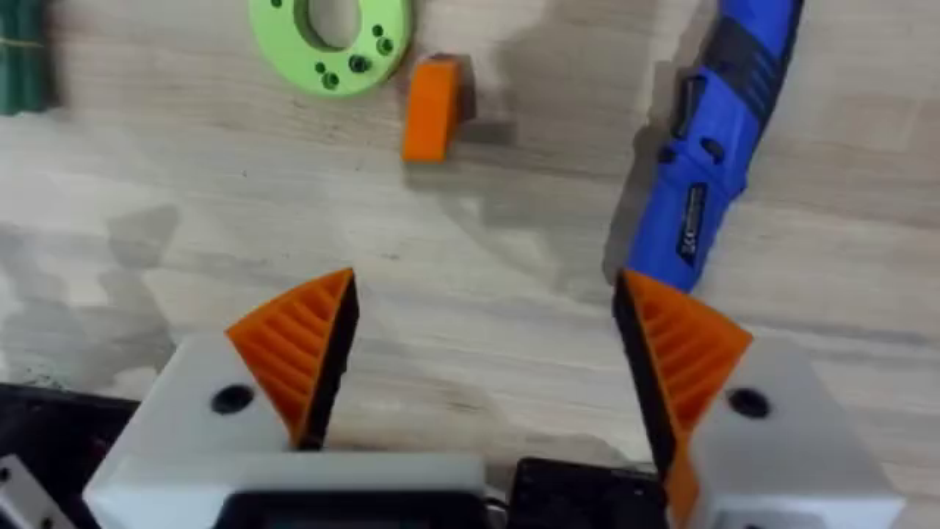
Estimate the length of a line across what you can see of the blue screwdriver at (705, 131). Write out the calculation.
True size ≈ 4.6 cm
Edges: (676, 121), (754, 150)
Size in the image = sqrt((754 - 676)^2 + (150 - 121)^2) = 83 px
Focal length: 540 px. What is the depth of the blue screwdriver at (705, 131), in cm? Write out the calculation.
Distance = focal length * true size / size in the image = 540 * 4.6 / 83 = 29.9 cm
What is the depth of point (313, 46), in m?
0.305
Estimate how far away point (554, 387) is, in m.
0.422
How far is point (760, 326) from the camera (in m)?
0.389
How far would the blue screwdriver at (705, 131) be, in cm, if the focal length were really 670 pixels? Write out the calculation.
Distance = focal length * true size / size in the image = 670 * 4.6 / 83 = 37.1 cm
